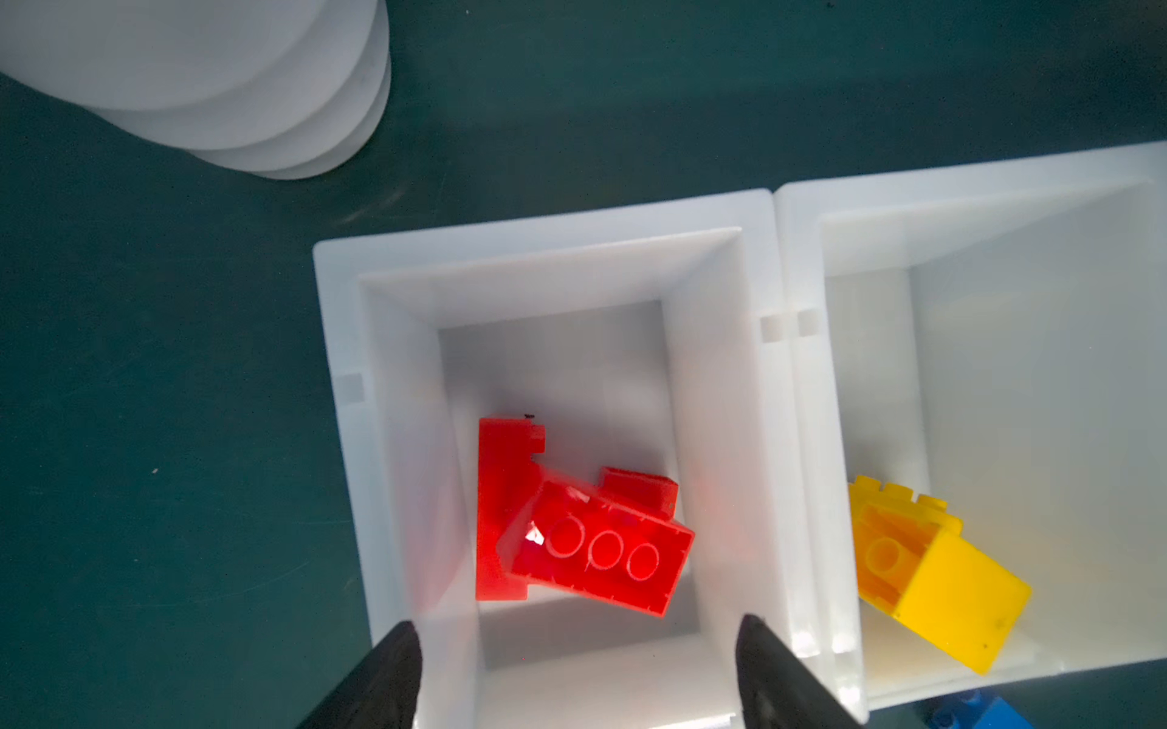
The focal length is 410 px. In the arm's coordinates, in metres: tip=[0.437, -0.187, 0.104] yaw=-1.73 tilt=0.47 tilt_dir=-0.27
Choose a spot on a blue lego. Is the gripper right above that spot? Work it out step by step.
Blue lego: pixel (982, 707)
Spot straight below the gripper: (565, 564)
Error right in the image: about 0.197 m
Error up in the image: about -0.083 m
Image right, in the arm's axes = (cos(yaw), sin(yaw)) = (cos(-1.73), sin(-1.73)) = (-0.159, -0.987)
Image up, in the arm's axes = (-sin(yaw), cos(yaw)) = (0.987, -0.159)
Move = error right * image right + error up * image up = 0.197 * (-0.159, -0.987) + (-0.083) * (0.987, -0.159) = (-0.113, -0.181) m
Goal = tip + move = (0.437, -0.187) + (-0.113, -0.181) = (0.324, -0.368) m
Distance to move = sqrt((-0.113)^2 + (-0.181)^2) = 0.213 m
Lined up (within 0.02 m)? 0.213 >= 0.02, so no
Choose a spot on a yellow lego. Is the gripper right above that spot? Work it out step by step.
Yellow lego: pixel (930, 578)
Spot straight below the gripper: (565, 564)
Error right in the image: about 0.116 m
Error up in the image: about -0.002 m
Image right, in the arm's axes = (cos(yaw), sin(yaw)) = (cos(-1.73), sin(-1.73)) = (-0.159, -0.987)
Image up, in the arm's axes = (-sin(yaw), cos(yaw)) = (0.987, -0.159)
Move = error right * image right + error up * image up = 0.116 * (-0.159, -0.987) + (-0.002) * (0.987, -0.159) = (-0.020, -0.114) m
Goal = tip + move = (0.437, -0.187) + (-0.020, -0.114) = (0.417, -0.301) m
Distance to move = sqrt((-0.020)^2 + (-0.114)^2) = 0.116 m
Lined up (within 0.02 m)? 0.116 >= 0.02, so no
